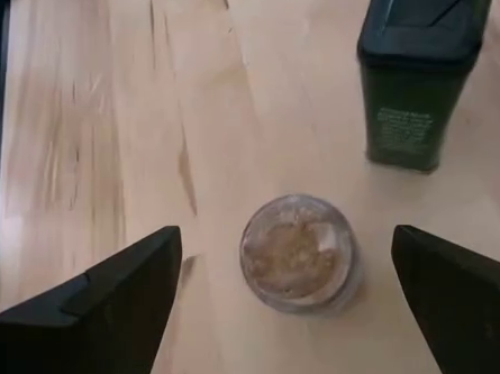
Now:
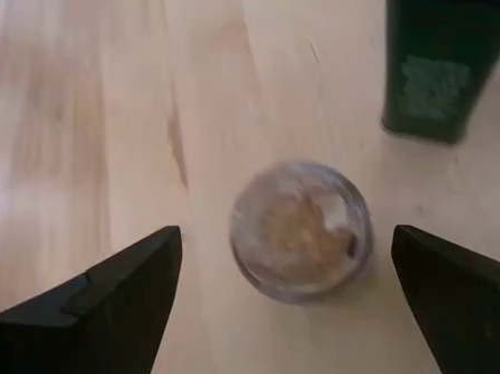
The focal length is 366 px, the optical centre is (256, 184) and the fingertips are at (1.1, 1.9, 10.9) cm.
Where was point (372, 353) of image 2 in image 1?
[367, 357]
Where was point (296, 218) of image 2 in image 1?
[295, 242]
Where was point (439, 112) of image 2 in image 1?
[412, 148]
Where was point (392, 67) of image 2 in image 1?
[369, 116]
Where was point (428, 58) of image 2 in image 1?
[398, 110]
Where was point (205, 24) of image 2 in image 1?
[208, 69]
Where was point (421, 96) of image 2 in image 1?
[396, 136]
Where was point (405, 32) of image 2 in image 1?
[376, 91]
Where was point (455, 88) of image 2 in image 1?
[422, 130]
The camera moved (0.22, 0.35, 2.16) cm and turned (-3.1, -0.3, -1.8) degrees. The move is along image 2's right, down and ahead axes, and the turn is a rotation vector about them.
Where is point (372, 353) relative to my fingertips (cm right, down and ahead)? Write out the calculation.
Match in image 1: (367, 357)
Lens distortion: small
Without the rotation = (367, 357) rotated by (3.1, 0.3, 1.8) degrees = (361, 337)
Disparity in y = 337 - 353 = -16 px
Pixels from centre = 337 - 184 = 153 px
Depth = (focal length * move down - pixels from centre * move ahead) / disparity = (366 * 0.35 - 153 * 2.16) / (-16) = (128.1 - 330.48) / (-16) = -202.38 / (-16) = 12.6 cm
Right of the camera = (x - centre x) * depth / focal length = (372 - 256) * 12.6 / 366 = 4.0 cm
Down from the camera = (y - centre y) * depth / focal length = (353 - 184) * 12.6 / 366 = 5.8 cm
From the fingertips = (right, down, depth) - fingertips = (4.0, 5.8, 12.6) - (1.1, 1.9, 10.9) = (2.9, 3.9, 1.7) cm
If I closed now, would that point be between the fingertips? no
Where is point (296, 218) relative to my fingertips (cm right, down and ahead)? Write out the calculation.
Match in image 1: (295, 242)
Lens distortion: small
Without the rotation = (295, 242) rotated by (3.1, 0.3, 1.8) degrees = (295, 223)
Disparity in y = 223 - 218 = 5 px, too small to triangulate
Depth ≈ 10.5 cm
Right of the camera = (x - centre x) * depth / focal length = (296 - 256) * 10.5 / 366 = 1.1 cm
Down from the camera = (y - centre y) * depth / focal length = (218 - 184) * 10.5 / 366 = 1.0 cm
From the fingertips = (right, down, depth) - fingertips = (1.1, 1.0, 10.5) - (1.1, 1.9, 10.9) = (0.0, -0.9, -0.4) cm
If I closed now, would that point be between the fingertips? yes
